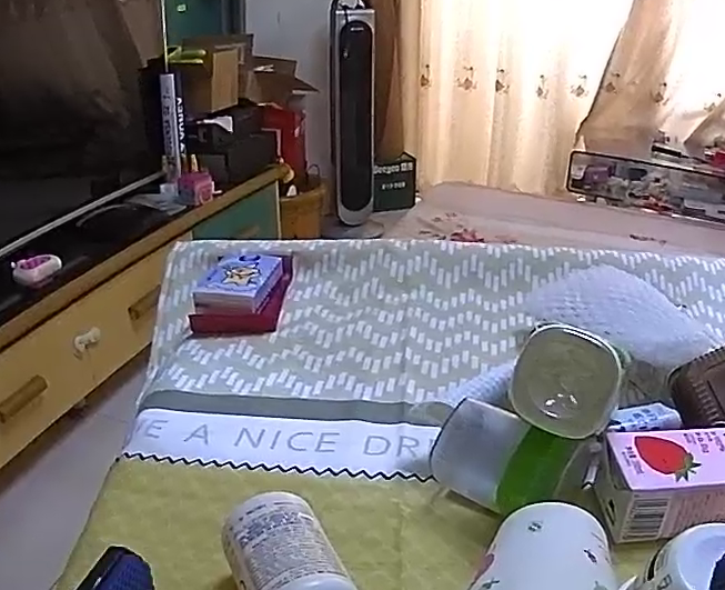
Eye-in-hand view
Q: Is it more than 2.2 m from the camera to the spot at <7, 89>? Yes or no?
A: no
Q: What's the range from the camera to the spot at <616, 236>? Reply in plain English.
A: It's roughly 2.30 m from the lens.
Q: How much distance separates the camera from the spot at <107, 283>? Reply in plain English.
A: The depth is 1.63 m.
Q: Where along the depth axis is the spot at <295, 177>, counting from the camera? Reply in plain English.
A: Around 2.57 m.
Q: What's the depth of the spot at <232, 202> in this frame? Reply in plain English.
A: Maybe 2.14 m.
